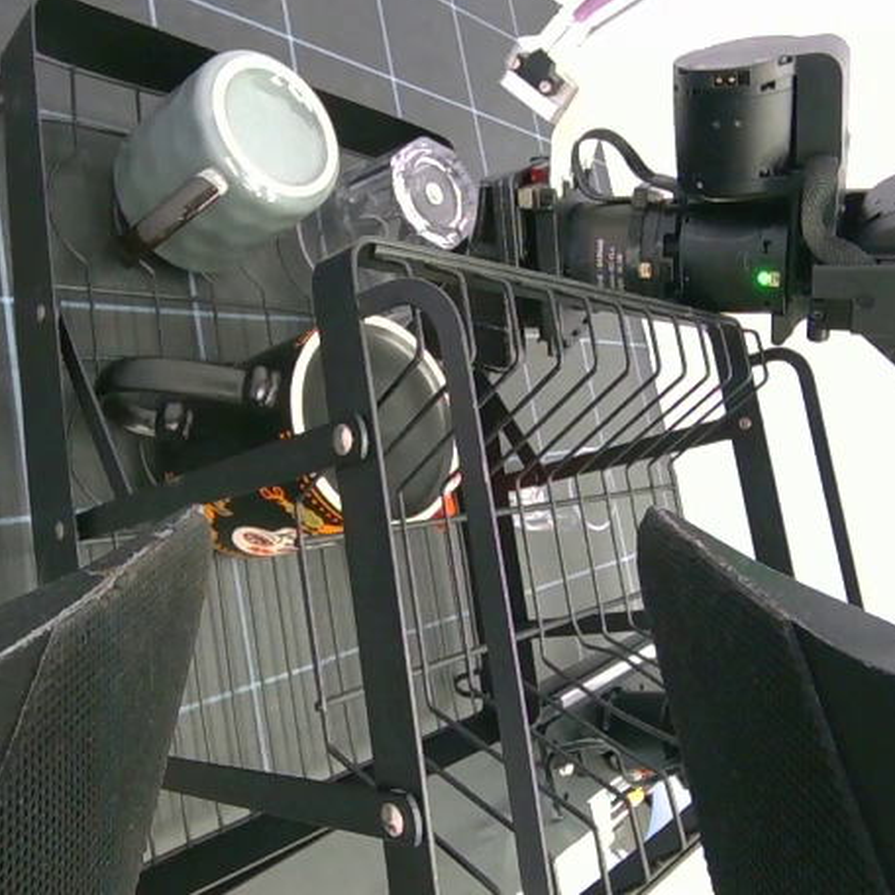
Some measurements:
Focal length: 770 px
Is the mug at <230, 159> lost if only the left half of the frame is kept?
no

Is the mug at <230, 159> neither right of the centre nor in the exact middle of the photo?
yes

